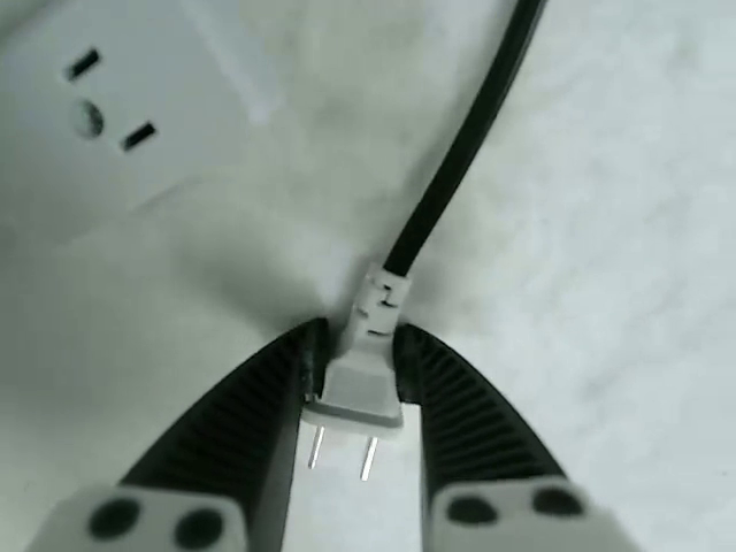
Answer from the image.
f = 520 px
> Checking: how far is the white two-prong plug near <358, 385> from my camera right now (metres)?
about 0.12 m
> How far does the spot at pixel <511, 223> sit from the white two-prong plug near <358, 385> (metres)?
about 0.05 m
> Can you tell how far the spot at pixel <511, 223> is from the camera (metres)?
about 0.11 m
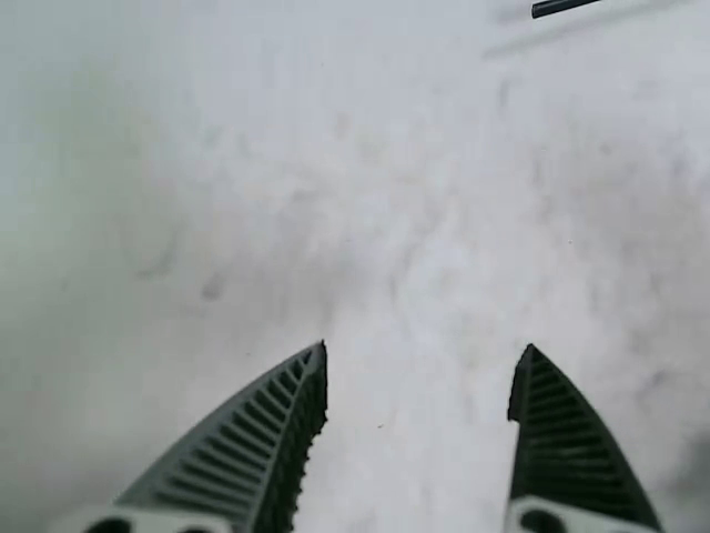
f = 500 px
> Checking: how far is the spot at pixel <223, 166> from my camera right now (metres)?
about 0.18 m
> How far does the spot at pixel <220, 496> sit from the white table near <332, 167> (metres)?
about 0.12 m
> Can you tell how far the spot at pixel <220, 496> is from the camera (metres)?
about 0.08 m
